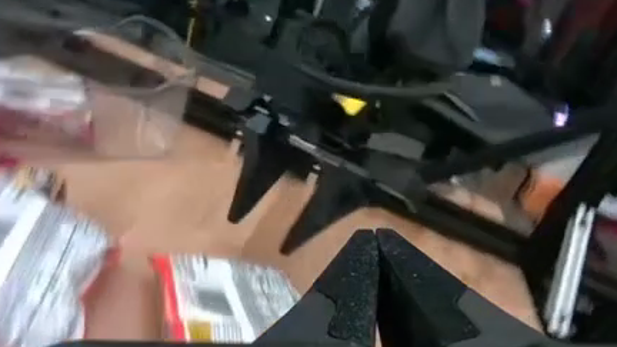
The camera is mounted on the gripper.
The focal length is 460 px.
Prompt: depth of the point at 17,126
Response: Depth: 0.445 metres.

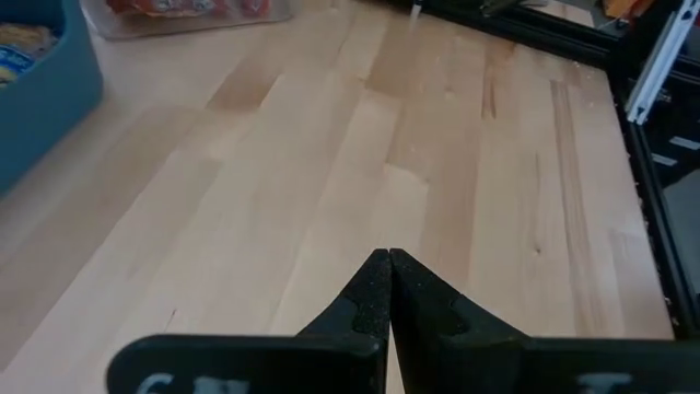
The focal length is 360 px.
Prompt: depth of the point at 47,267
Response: Depth: 0.252 metres.

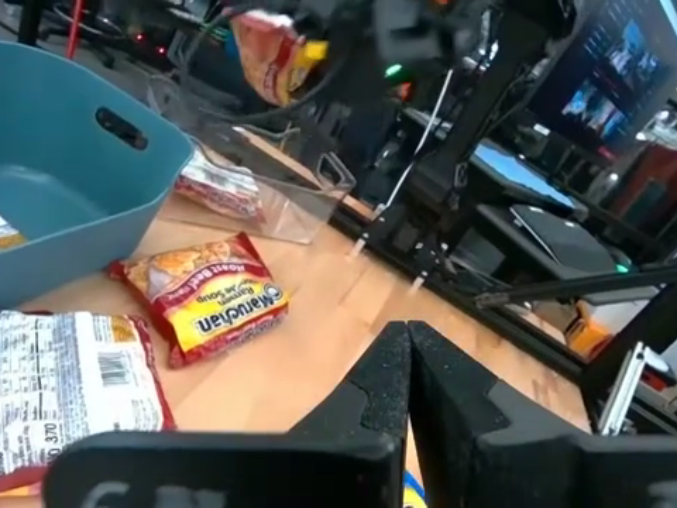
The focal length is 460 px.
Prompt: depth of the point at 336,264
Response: Depth: 0.639 metres.

